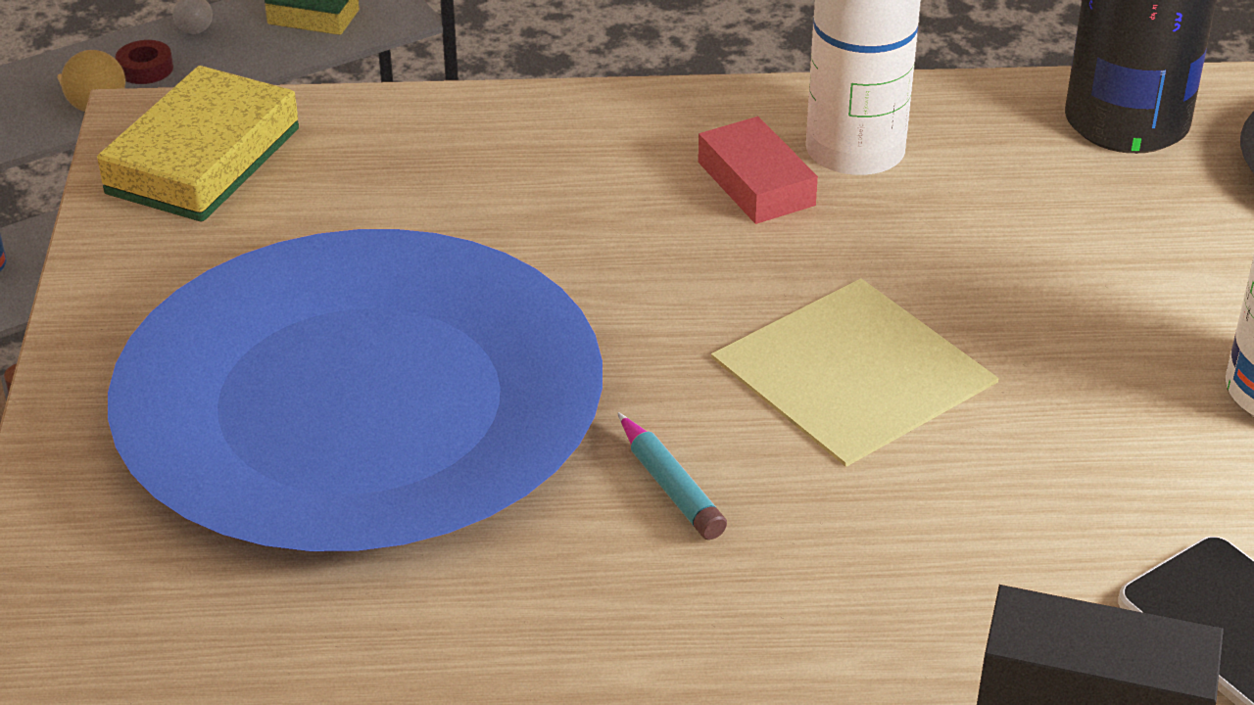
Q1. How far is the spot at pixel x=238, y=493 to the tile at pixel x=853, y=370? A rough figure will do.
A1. 33 cm

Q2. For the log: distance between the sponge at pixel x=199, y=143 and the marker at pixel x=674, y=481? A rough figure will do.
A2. 39 cm

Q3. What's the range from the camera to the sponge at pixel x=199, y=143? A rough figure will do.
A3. 125 cm

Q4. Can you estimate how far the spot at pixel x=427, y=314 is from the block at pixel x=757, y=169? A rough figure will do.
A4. 22 cm

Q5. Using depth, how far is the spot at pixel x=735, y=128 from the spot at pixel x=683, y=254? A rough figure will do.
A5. 10 cm

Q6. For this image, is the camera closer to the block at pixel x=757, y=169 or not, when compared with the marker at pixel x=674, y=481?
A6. No

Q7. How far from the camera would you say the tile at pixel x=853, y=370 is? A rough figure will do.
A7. 114 cm

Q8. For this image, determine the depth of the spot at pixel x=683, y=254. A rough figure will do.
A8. 122 cm

